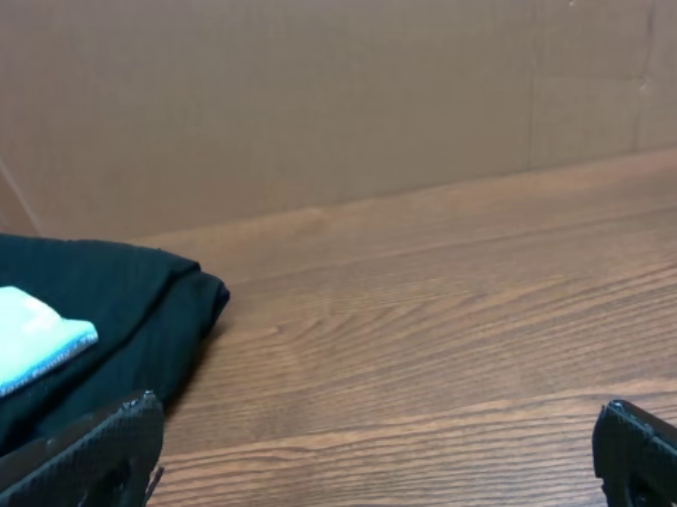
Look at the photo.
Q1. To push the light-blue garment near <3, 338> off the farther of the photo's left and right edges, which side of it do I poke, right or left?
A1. left

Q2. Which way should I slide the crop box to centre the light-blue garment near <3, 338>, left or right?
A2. left

